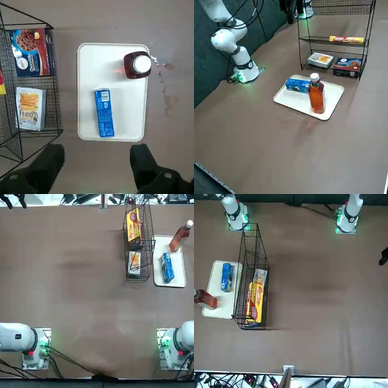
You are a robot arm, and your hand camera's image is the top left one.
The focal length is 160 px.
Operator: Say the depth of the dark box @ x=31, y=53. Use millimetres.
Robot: It's 529 millimetres away.
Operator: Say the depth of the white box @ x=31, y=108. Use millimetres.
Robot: It's 574 millimetres away.
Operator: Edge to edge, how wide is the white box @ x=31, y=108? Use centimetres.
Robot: Just about 9.9 centimetres.
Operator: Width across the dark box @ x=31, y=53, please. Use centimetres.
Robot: 11.9 centimetres, roughly.
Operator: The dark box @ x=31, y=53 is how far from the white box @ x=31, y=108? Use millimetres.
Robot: Roughly 198 millimetres.
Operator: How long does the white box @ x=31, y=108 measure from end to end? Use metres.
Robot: Best guess, 0.158 metres.
